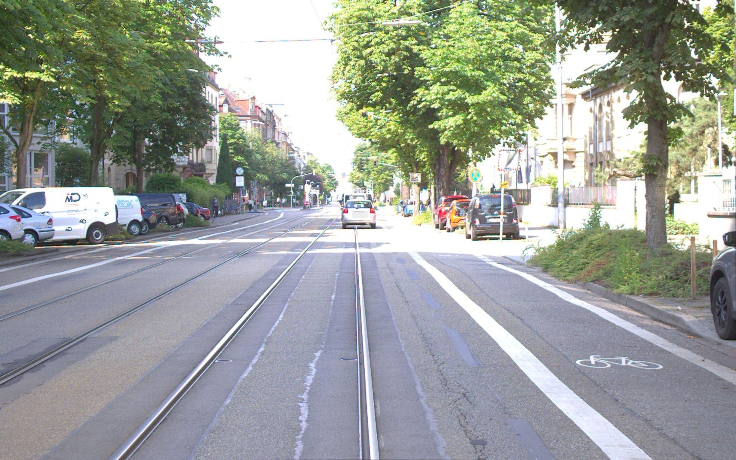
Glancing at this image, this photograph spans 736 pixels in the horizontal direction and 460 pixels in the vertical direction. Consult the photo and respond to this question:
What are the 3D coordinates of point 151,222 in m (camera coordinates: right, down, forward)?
(-9.00, -0.10, 55.19)

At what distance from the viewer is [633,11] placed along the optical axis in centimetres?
2451

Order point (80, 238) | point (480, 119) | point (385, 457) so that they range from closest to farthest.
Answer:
point (385, 457)
point (80, 238)
point (480, 119)

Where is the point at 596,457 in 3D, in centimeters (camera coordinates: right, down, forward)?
(144, 144, 818)

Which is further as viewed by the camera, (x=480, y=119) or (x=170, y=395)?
(x=480, y=119)

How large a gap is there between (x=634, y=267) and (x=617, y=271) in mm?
294

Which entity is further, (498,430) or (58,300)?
(58,300)

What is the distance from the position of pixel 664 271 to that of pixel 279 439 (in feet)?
45.6

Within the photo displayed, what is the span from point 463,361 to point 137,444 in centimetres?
492

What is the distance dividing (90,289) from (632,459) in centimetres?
1635

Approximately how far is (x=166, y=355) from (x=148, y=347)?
0.80 meters

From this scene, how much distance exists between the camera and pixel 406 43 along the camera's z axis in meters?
66.5

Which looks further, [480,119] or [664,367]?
[480,119]

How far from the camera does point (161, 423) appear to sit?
9312mm

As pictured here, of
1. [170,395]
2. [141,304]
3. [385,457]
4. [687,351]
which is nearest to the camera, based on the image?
[385,457]

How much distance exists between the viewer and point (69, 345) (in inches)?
563

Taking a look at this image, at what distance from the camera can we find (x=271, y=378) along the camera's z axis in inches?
456

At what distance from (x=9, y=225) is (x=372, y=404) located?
29.5 m

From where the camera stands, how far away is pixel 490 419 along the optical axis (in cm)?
942

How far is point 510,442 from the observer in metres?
8.54

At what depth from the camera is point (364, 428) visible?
353 inches

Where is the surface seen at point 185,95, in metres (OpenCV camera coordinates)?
(-8.32, -5.96, 60.56)

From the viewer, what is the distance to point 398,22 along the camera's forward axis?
2592 inches
